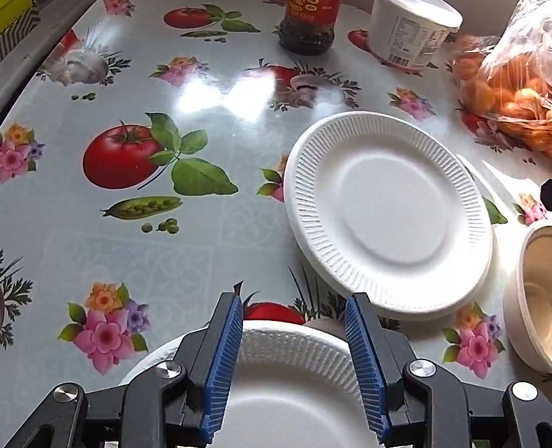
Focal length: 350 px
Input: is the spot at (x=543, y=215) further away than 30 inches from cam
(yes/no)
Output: no
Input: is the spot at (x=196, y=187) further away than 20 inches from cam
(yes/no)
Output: no
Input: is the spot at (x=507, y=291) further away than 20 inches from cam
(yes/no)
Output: no
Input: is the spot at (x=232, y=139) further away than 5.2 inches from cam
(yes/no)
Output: yes
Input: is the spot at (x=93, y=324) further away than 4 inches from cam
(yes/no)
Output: yes
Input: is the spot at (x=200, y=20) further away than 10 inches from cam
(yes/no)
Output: yes
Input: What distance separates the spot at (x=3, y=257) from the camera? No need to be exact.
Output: ~8 inches
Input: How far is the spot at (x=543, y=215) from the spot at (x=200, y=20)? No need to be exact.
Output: ~18 inches
